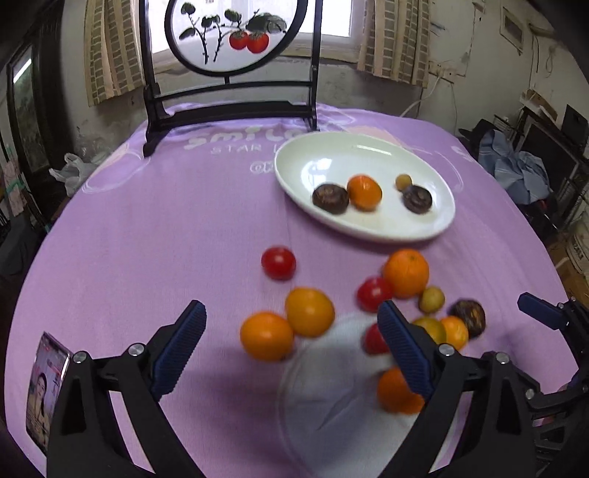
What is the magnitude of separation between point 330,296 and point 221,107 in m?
0.425

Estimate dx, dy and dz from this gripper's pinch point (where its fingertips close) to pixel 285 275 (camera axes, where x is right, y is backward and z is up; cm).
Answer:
(-0.5, -6.6, 0.5)

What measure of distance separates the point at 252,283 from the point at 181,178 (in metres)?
0.212

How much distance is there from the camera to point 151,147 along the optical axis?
0.379 meters

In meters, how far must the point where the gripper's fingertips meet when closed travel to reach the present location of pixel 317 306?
0.035

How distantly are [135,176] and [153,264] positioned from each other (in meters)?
0.211

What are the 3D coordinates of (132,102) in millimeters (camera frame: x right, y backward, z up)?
(-824, -787, 729)

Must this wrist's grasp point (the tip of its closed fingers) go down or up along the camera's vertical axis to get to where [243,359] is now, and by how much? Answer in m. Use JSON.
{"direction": "down", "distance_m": 0.056}

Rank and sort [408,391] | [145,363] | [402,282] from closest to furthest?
[145,363], [408,391], [402,282]

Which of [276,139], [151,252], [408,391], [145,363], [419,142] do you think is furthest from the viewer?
[419,142]

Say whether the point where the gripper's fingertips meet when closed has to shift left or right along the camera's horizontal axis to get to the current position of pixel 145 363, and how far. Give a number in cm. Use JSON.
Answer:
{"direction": "left", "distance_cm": 5.3}

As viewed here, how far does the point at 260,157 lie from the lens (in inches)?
13.43

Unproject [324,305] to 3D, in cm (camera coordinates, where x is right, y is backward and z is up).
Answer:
(2.5, -16.0, -4.6)

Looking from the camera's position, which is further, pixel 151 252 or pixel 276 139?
pixel 276 139

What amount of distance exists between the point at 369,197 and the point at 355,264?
0.080 meters

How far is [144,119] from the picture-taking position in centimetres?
87.2

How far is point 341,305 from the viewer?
0.624ft

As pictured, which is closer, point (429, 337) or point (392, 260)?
point (429, 337)

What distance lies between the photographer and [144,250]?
0.217 m

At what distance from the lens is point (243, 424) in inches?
4.80

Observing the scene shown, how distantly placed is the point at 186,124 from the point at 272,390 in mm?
500

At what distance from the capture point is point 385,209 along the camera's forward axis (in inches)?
10.56

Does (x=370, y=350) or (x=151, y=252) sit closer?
(x=370, y=350)

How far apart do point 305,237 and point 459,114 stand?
4.512ft

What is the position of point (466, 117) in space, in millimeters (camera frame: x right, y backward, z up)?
(1038, -879, 741)

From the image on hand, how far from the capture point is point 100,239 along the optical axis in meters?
0.220

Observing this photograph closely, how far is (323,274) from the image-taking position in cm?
21.1
